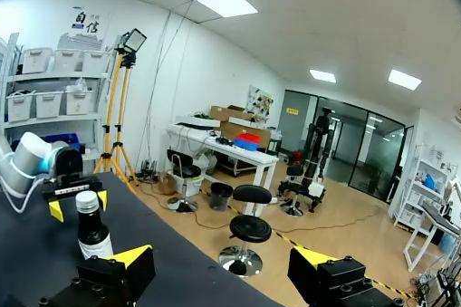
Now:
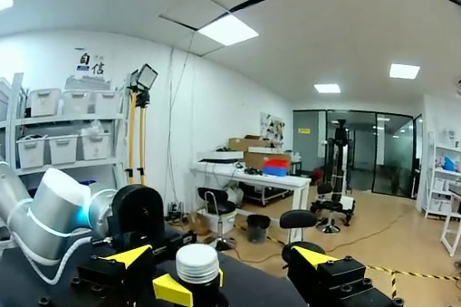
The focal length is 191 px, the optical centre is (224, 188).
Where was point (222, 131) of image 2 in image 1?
[206, 98]
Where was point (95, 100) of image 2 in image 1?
[83, 59]
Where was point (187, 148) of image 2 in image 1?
[167, 111]
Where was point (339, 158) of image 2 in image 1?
[316, 144]
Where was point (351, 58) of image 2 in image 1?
[352, 53]
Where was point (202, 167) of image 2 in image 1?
[177, 130]
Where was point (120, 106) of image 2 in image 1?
[106, 66]
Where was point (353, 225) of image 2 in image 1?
[318, 212]
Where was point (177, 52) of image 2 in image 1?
[173, 17]
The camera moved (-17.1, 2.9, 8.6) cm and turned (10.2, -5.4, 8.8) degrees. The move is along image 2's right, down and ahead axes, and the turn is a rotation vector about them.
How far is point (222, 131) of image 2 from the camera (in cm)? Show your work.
In image 1: (206, 98)
Lens distortion: too large to triangulate
Depth by eye ≈ 317.2 cm
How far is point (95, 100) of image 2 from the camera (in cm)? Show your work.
In image 1: (83, 59)
Lens distortion: too large to triangulate
Depth by eye ≈ 134.8 cm
